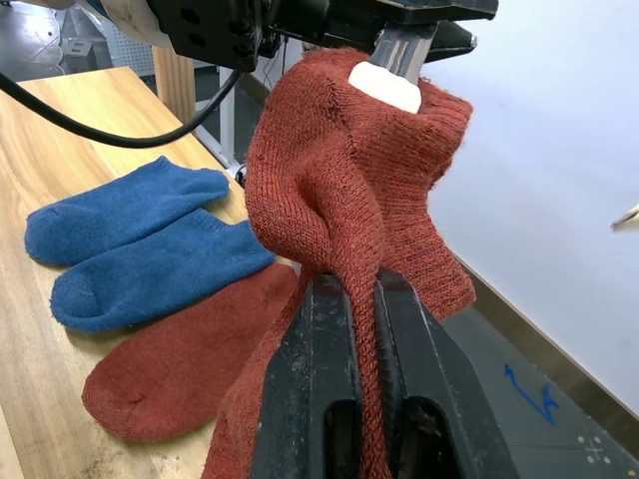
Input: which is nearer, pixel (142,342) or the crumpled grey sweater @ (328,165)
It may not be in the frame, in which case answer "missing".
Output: missing
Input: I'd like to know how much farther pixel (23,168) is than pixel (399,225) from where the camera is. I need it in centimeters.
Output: 26.2 centimetres more distance.
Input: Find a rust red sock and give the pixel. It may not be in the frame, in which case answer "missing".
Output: (350,190)
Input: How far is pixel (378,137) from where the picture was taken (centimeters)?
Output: Somewhere near 10.8 centimetres.
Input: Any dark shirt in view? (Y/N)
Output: N
